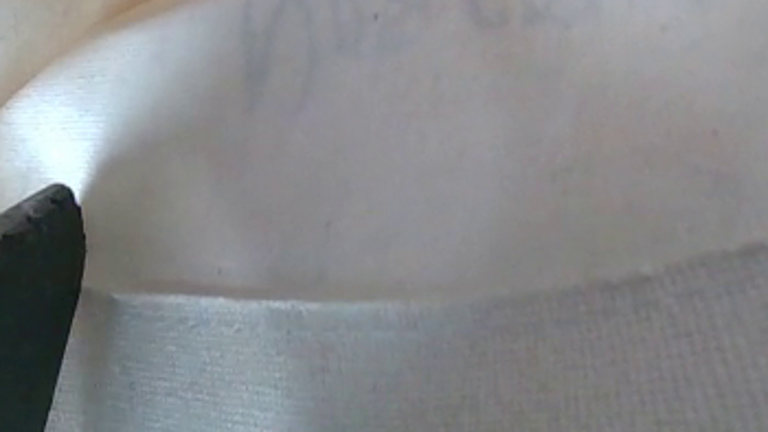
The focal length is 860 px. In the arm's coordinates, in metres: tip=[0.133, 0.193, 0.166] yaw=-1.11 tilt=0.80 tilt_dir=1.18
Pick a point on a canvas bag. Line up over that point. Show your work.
Canvas bag: at (415, 137)
Where the gripper would land: (311, 199)
Offset right in the image ≈ 0.025 m
Offset up in the image ≈ 0.020 m
Image right, in the arm's axes = (cos(yaw), sin(yaw)) = (cos(-1.11), sin(-1.11)) = (0.445, -0.896)
Image up, in the arm's axes = (-sin(yaw), cos(yaw)) = (0.896, 0.445)
Move = offset right · image right + offset up · image up = 0.025 · (0.445, -0.896) + 0.020 · (0.896, 0.445) = (0.029, -0.014) m
Goal = tip + move = (0.133, 0.193) + (0.029, -0.014) = (0.162, 0.179) m
Distance to move = √(0.029² + (-0.014)²) = 0.032 m
Lined up already (within 0.02 m)? 0.032 ≥ 0.02, so no
